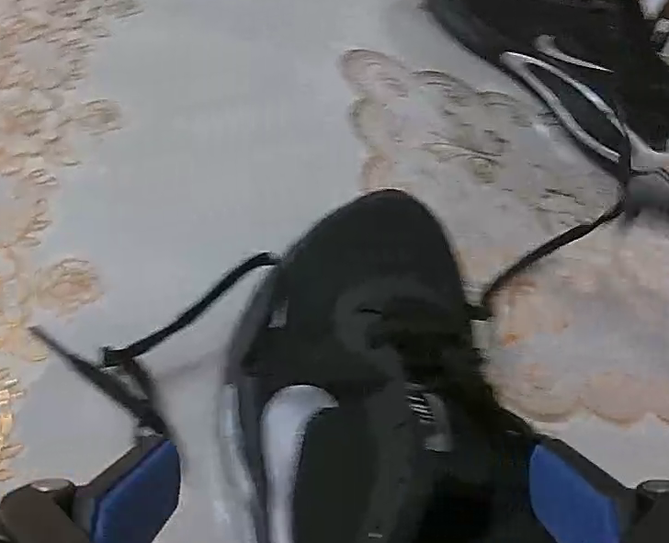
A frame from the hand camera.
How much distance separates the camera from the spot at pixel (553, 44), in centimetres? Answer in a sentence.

From the lens, the spot at pixel (553, 44) is about 53.1 centimetres away.

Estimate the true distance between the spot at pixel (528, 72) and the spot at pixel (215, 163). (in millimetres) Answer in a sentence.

The spot at pixel (215, 163) lies at a distance from the spot at pixel (528, 72) of about 312 millimetres.

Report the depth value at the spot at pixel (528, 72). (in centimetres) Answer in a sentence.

Along the camera's viewing axis, the spot at pixel (528, 72) is 55.5 centimetres out.

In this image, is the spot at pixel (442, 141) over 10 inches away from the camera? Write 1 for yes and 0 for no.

1

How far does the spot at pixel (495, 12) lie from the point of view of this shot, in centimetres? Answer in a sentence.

The spot at pixel (495, 12) has a depth from the camera of 54.9 centimetres.

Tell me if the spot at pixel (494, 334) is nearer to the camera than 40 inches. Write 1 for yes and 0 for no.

1

